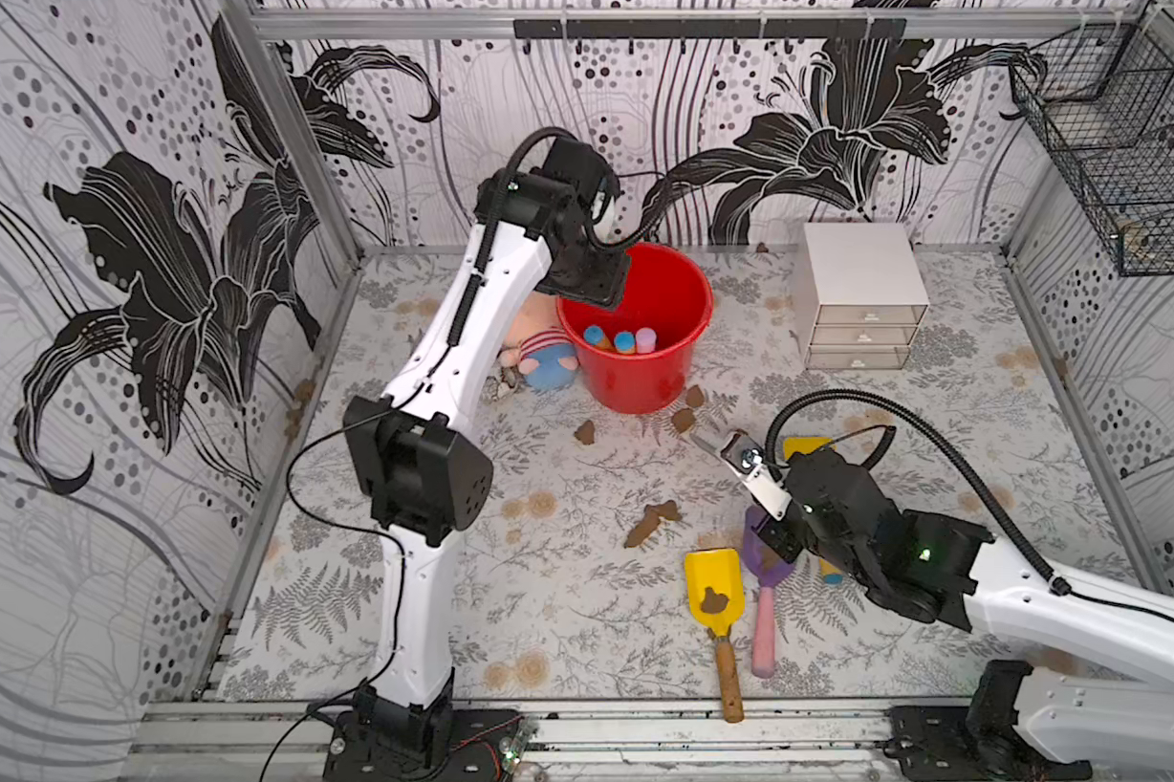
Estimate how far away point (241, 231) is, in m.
0.95
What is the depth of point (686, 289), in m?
0.95
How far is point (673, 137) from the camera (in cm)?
111.2
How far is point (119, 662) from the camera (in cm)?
74.6
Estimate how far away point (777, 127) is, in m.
1.09
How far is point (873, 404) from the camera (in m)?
0.61
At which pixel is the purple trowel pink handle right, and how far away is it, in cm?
(765, 566), 87.4 cm
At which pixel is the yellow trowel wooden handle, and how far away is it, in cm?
(715, 577), 86.3 cm
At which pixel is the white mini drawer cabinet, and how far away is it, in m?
(861, 298), 0.972 m
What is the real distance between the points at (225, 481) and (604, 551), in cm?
51.0
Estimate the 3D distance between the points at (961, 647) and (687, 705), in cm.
32.7
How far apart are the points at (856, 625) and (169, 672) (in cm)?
81.5
